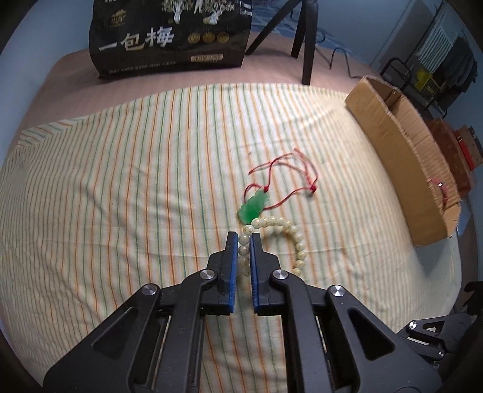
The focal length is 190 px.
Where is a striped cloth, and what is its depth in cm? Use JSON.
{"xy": [121, 196], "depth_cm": 13.6}
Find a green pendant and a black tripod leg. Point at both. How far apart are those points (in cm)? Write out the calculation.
Green pendant: pixel (253, 207), depth ≈ 15.2 cm
Black tripod leg: pixel (306, 42), depth ≈ 21.2 cm
Gap in the image plane ≈ 26.5 cm
Depth gap = 21.2 − 15.2 = 6.0 cm
Straight-line distance = √(gap in the image plane² + depth gap²) = √(26.5² + 6.0²) = 27.2 cm
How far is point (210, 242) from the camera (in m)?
0.137
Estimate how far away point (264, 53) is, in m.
0.292
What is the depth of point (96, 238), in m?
0.118
